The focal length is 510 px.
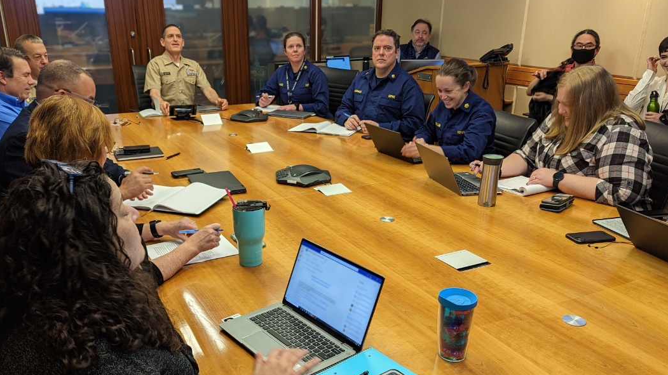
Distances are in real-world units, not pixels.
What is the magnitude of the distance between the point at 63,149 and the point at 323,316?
114cm

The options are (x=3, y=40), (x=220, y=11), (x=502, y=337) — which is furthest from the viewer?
(x=220, y=11)

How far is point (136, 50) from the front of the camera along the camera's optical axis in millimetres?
5498

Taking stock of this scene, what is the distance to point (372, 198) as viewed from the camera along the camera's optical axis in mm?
2280

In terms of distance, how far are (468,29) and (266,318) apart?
219 inches

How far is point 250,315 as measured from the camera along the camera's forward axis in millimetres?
1350

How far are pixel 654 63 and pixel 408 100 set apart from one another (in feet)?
7.11

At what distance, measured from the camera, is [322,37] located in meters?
6.59

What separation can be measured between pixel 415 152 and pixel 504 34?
356 centimetres

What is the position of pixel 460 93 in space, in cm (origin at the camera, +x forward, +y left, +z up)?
(304, -74, 55)

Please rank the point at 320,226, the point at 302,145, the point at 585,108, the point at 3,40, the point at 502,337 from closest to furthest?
the point at 502,337
the point at 320,226
the point at 585,108
the point at 302,145
the point at 3,40

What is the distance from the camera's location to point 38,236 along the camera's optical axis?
32.9 inches

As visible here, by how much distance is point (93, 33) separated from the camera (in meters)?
5.30

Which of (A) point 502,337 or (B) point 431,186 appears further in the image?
(B) point 431,186

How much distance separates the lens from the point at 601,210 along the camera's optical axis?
2192 mm

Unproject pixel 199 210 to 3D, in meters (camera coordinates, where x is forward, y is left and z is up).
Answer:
(2.06, 0.54, -0.09)

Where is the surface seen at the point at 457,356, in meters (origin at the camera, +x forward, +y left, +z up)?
(1.21, -0.29, -0.39)

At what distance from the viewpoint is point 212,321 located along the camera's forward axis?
1.36 meters

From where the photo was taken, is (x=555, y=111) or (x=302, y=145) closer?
(x=555, y=111)

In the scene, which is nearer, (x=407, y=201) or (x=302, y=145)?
(x=407, y=201)

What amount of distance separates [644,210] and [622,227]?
56 centimetres

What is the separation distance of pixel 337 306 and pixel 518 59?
5126 mm

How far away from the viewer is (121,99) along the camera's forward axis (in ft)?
18.4
